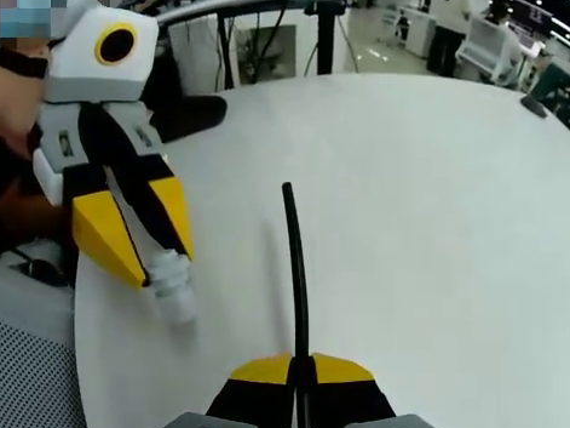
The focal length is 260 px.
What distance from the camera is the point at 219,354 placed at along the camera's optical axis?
0.13m

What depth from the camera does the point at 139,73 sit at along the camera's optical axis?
13.6 cm

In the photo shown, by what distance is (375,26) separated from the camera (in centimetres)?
344.0

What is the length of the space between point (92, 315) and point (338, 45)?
1.96 metres

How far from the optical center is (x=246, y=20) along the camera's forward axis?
3.733 feet

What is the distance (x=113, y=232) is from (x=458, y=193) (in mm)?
263

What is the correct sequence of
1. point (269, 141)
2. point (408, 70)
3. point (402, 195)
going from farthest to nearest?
point (408, 70) > point (269, 141) > point (402, 195)

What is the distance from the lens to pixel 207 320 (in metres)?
0.14

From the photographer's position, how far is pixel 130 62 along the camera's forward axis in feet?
0.40

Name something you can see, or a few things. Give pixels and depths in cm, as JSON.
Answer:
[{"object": "gland", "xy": [173, 289], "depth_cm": 9.9}]

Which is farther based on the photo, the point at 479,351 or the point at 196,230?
the point at 196,230

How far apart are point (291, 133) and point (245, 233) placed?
12.8 cm

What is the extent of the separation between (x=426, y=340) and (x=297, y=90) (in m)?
0.33

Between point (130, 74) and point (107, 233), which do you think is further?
point (130, 74)

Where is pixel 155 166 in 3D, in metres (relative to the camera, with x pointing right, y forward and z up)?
(-0.076, 0.135, 0.028)

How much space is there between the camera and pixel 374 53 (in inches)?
110.48

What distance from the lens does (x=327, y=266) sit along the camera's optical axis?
163mm

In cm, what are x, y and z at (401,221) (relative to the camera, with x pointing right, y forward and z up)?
(9.0, 18.4, -0.5)
